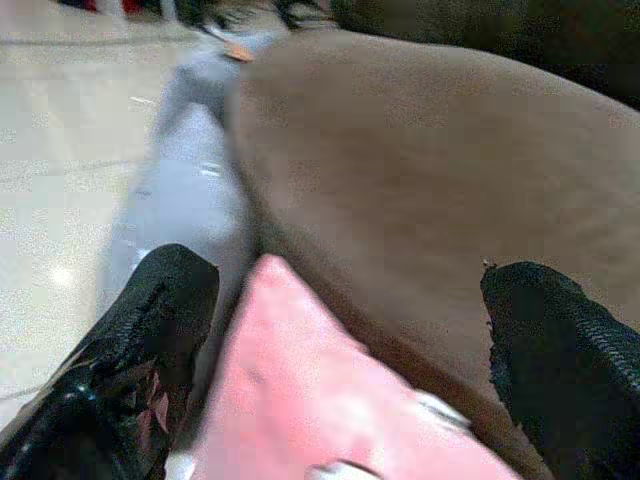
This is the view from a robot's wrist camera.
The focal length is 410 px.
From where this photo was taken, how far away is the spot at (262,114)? 0.447 metres
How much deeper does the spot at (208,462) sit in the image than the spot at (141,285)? 0.298 metres
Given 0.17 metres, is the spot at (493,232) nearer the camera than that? no
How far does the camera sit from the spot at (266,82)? 0.487 metres
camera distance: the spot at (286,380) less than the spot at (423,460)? no
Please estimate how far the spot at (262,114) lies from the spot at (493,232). 0.273 metres
